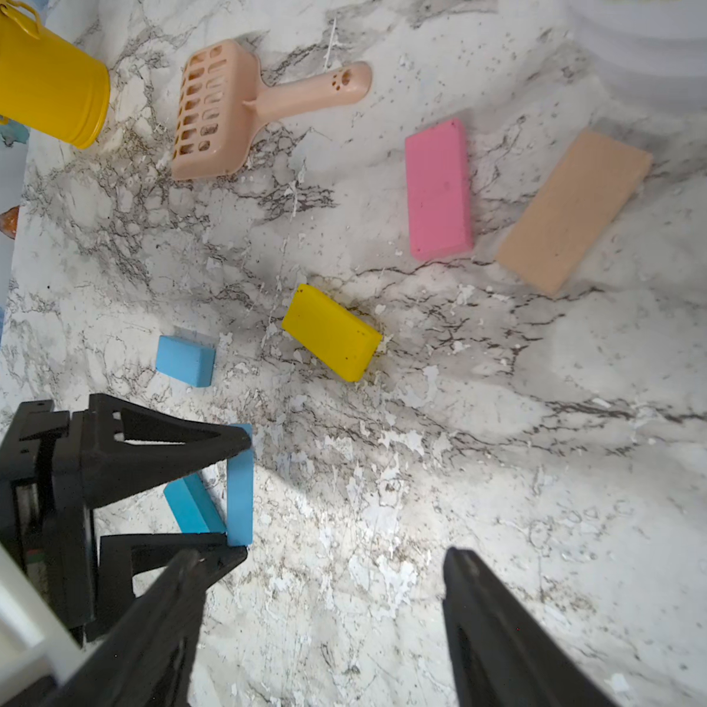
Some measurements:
<question>Flicking between left and right images of a stereo camera here, which would appear to jump less: the light blue block at (187, 359) or the pink block at (435, 148)?
(A) the pink block (B) the light blue block</question>
<answer>B</answer>
<question>When listing objects in order starting from the image's right edge, does the light blue block at (187, 359) come after or before the gripper?
(A) before (B) after</question>
<answer>B</answer>
<question>If this image were projected onto a thin screen and watched from behind the screen, would the light blue block at (187, 359) appear to the left or right of the pink block at (435, 148)?
(A) right (B) left</question>
<answer>A</answer>
<question>A point one quarter of the way from the pink block at (435, 148) toward the yellow block at (324, 327) lies on which side of the pink block at (435, 148), right or left?
(A) left (B) right</question>
<answer>A</answer>
<question>With pixel rows counted downward from the top edge, which has the smaller row number, the yellow block at (324, 327) or the pink block at (435, 148)?
(A) the pink block (B) the yellow block</question>
<answer>A</answer>
